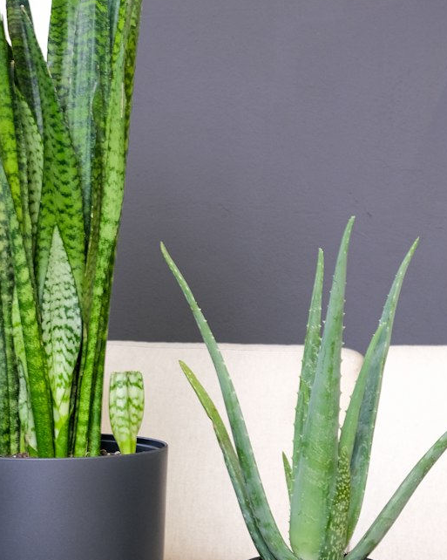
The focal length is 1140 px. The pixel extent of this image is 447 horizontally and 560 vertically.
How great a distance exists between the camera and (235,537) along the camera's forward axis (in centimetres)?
208

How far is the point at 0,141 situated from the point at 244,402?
1.11m

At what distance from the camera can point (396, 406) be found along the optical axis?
2.12m

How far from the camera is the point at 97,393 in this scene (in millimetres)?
1194

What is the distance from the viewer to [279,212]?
8.87 feet

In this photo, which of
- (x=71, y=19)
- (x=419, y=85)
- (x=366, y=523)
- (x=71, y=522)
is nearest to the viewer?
(x=71, y=522)

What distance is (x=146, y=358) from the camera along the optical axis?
2242 millimetres

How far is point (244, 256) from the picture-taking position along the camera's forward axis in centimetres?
272

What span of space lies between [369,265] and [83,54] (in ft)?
4.93

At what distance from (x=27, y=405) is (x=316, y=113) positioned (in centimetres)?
166

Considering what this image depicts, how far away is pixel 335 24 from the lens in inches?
106

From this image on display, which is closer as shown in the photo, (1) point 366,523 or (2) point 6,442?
(2) point 6,442

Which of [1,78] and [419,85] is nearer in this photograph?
[1,78]

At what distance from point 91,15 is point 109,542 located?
1.85 ft

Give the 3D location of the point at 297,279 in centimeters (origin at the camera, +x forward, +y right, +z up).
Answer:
(269, 17, 0)

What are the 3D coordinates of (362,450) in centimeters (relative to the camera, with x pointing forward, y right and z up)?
(112, 13, -17)

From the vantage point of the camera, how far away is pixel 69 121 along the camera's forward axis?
123 cm

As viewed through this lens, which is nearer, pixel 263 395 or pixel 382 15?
pixel 263 395

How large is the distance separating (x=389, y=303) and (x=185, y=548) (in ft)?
3.66

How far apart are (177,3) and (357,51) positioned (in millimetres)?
464

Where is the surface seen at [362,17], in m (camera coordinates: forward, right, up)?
(2.68, 0.32, 0.61)

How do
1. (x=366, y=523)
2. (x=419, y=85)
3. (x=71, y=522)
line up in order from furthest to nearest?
(x=419, y=85) > (x=366, y=523) > (x=71, y=522)

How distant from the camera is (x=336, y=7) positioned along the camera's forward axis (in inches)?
106
